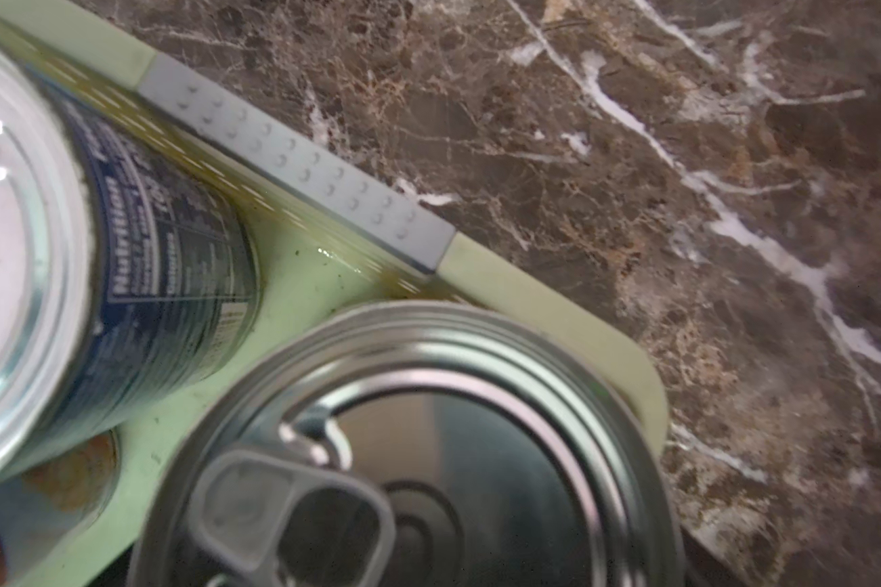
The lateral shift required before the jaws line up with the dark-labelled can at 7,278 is 6.3 centimeters to the left.
